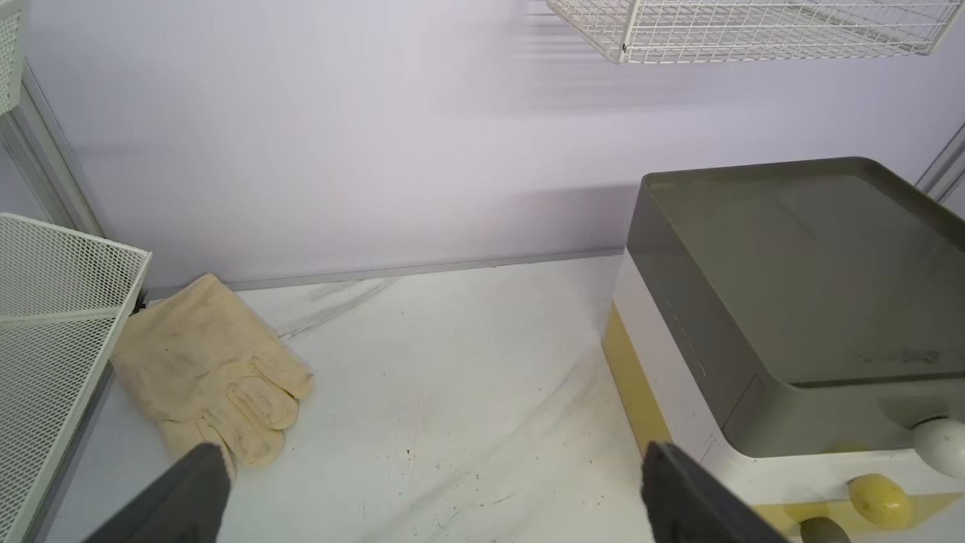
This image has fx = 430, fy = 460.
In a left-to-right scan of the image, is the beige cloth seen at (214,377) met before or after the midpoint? before
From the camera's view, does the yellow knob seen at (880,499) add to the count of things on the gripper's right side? yes
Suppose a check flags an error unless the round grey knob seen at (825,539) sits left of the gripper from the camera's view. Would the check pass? no
